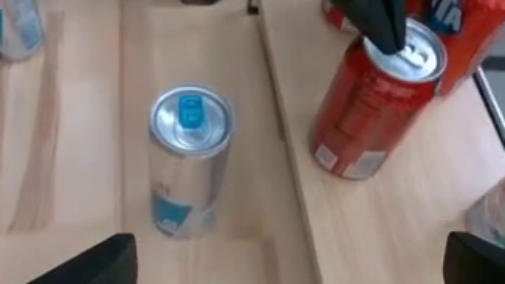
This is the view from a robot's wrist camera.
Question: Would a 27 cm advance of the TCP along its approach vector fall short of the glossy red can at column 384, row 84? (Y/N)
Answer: N

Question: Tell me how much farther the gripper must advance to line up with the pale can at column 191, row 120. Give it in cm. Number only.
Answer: 20.1

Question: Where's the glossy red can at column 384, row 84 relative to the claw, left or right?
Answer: right

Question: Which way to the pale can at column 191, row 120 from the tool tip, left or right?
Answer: left

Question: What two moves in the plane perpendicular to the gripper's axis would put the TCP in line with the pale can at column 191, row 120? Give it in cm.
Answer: left 4.8 / down 2.2

